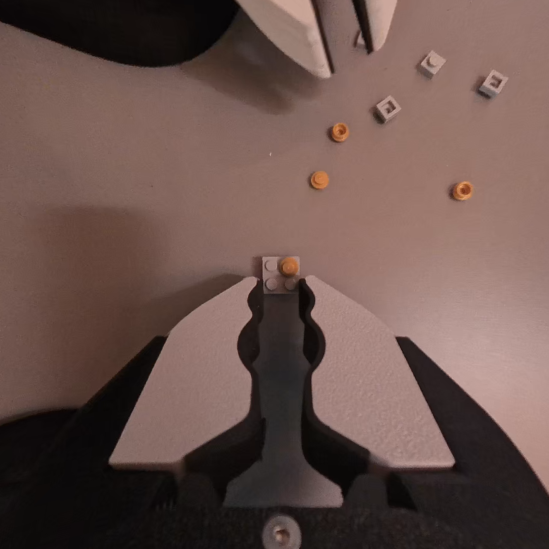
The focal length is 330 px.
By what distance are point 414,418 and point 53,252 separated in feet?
0.564

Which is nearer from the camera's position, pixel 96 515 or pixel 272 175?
pixel 96 515

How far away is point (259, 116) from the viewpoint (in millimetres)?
164

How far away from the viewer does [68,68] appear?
0.569 feet

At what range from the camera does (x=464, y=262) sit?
0.150m

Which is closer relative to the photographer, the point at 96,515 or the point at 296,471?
the point at 96,515

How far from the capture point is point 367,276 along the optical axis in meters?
0.152

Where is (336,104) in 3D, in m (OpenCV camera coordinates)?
(0.029, -0.078, 0.161)

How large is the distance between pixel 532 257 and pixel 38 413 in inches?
9.48

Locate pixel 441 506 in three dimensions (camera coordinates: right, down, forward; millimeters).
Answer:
(29, 40, 53)

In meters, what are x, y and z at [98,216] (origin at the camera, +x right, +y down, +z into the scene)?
(-0.084, -0.027, 0.165)

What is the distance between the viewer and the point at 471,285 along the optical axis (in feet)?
0.486

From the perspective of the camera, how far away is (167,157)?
0.543 feet

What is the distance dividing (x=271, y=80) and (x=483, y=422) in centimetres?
16.2

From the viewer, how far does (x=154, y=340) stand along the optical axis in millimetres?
93

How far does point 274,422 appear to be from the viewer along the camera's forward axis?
0.488 ft

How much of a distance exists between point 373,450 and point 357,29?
180 mm

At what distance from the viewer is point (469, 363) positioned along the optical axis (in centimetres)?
14.5

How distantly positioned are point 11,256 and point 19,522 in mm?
151

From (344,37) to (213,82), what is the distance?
64 mm
